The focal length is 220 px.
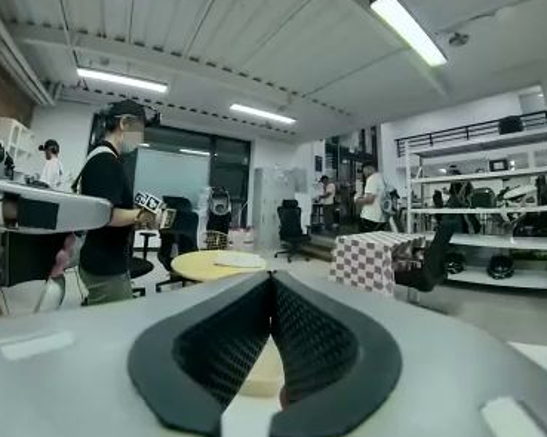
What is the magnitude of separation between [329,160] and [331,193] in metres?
0.934

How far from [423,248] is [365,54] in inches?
96.54

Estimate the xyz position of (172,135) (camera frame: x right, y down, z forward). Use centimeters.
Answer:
(-237.8, -185.7, 471.4)

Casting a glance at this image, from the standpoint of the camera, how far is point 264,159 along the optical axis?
5416 millimetres

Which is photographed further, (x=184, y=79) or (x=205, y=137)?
(x=205, y=137)

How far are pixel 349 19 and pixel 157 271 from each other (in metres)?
4.137

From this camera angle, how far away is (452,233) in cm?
178.3

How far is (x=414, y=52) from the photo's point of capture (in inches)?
71.58

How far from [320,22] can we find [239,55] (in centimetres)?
117.4

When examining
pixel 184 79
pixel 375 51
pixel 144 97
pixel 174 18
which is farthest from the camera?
pixel 144 97

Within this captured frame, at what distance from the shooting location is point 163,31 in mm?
1883

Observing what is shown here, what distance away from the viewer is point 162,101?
3918 mm

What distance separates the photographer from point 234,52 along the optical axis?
2332 millimetres

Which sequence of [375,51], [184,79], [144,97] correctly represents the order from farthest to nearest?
[144,97], [184,79], [375,51]

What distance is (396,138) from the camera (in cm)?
662.0

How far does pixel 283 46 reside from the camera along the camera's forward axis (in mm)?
2179

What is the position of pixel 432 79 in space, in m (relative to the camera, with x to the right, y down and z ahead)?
(2.124, -1.729, 2.191)

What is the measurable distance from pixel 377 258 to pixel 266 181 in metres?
3.494

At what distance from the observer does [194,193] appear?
5047 mm

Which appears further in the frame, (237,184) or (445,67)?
(237,184)

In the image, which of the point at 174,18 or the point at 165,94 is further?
the point at 165,94

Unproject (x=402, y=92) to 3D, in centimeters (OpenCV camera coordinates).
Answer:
(219.2, -201.6, 302.8)

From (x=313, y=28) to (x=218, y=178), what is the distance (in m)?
3.934
